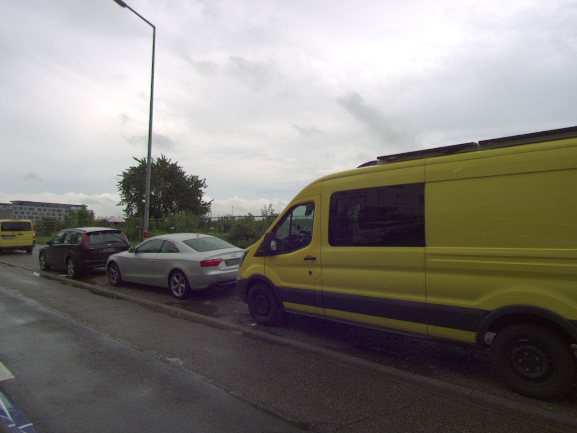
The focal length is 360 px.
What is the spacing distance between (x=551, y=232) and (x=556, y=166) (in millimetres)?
594

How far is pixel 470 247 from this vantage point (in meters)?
3.80

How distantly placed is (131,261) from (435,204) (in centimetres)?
747

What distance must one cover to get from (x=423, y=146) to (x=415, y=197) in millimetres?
601

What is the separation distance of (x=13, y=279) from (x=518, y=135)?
1288 cm

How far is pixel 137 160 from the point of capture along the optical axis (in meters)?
50.8

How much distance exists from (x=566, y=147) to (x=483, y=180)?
711 millimetres

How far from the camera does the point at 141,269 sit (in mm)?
8653

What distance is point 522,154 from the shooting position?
3.56 metres

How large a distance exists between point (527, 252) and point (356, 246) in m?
1.85

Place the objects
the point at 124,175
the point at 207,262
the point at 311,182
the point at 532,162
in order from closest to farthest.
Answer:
the point at 532,162 < the point at 311,182 < the point at 207,262 < the point at 124,175

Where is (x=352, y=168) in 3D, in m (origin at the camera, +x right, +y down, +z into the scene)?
(0.85, -0.62, 4.80)

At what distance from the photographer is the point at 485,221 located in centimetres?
371

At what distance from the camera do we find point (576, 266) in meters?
3.24

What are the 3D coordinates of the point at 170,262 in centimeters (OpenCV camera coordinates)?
(-264, 100, 800)

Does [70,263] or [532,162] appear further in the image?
[70,263]

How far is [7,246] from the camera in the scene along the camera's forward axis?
18881mm

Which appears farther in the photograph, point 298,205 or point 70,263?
point 70,263

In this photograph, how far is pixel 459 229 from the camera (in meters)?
3.88

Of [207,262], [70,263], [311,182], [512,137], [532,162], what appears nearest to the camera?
[532,162]

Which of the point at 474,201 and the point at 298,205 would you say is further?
the point at 298,205

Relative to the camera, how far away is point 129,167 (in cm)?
4948

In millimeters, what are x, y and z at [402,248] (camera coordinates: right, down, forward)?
(1347, 365, 4280)
